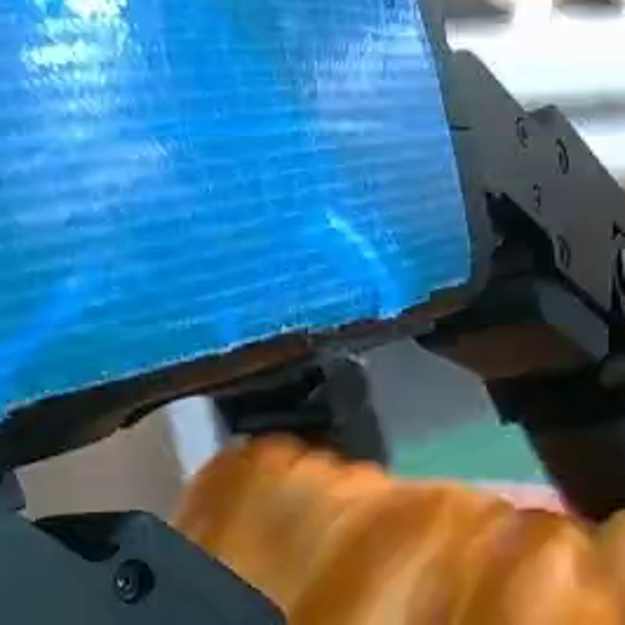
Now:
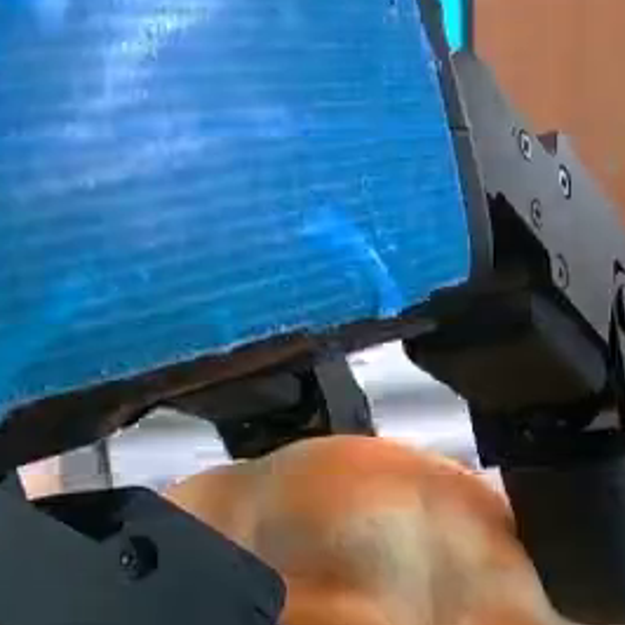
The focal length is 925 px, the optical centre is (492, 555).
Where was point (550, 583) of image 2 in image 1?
moved
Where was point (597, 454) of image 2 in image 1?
moved
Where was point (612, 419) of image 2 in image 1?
moved
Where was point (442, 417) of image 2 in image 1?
hidden
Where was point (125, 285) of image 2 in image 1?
on the gripper
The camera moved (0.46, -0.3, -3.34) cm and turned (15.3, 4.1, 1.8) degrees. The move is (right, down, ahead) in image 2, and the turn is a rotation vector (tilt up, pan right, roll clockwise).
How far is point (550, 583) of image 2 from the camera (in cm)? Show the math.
In image 1: it moved, so can't triangulate
Depth: about 16.2 cm
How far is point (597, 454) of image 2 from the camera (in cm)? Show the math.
In image 1: it moved, so can't triangulate
Depth: about 14.7 cm
